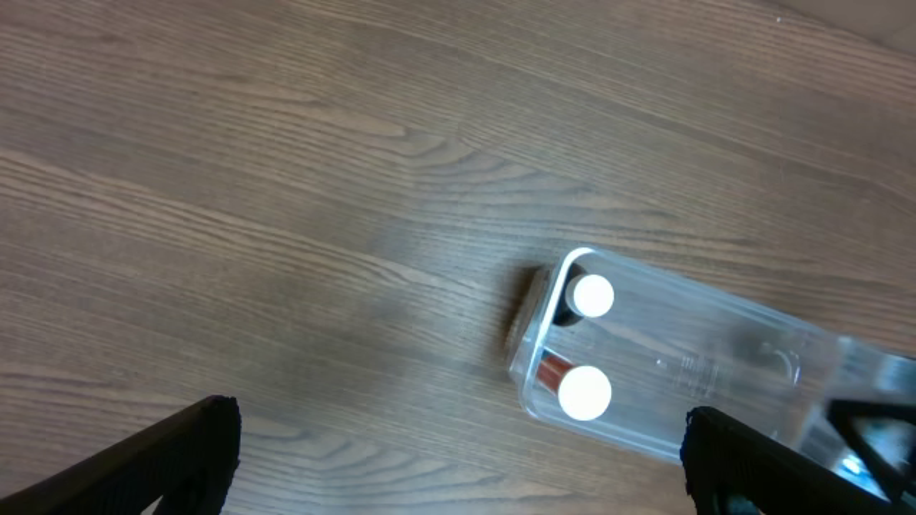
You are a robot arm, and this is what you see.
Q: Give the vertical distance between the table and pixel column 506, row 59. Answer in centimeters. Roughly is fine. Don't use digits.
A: zero centimetres
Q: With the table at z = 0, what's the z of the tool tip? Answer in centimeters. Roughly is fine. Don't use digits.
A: thirty-three centimetres
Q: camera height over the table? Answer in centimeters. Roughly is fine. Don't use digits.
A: forty-two centimetres
